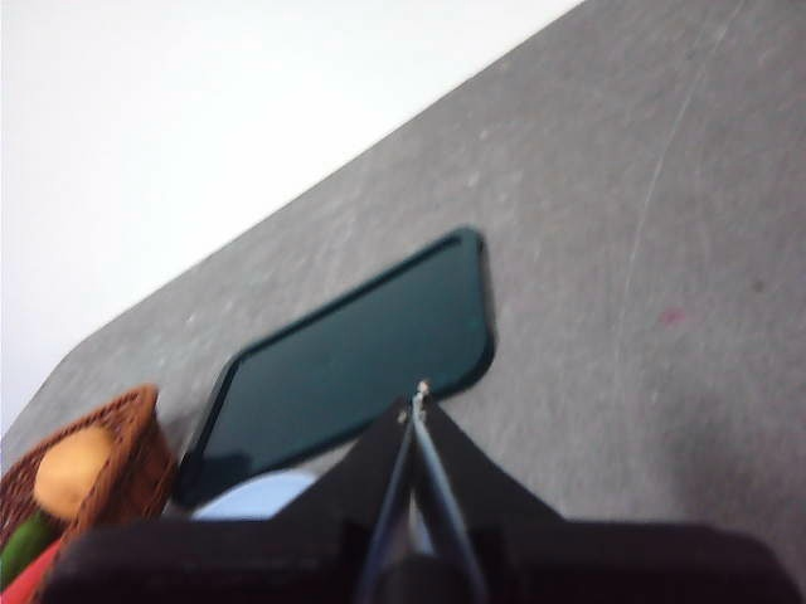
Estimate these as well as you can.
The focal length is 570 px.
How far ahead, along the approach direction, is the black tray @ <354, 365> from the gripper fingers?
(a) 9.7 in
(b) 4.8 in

a

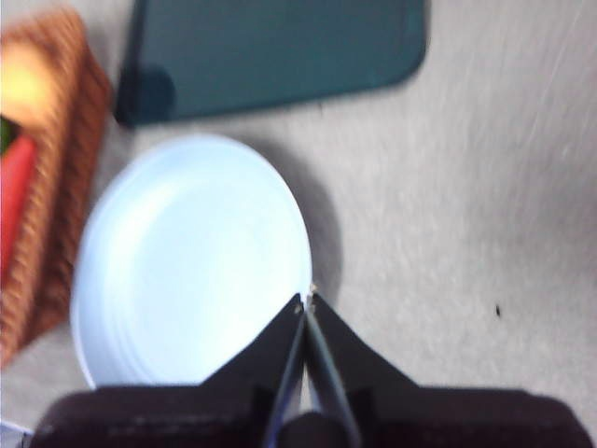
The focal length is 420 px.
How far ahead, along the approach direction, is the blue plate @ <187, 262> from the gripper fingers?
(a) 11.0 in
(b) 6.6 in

b

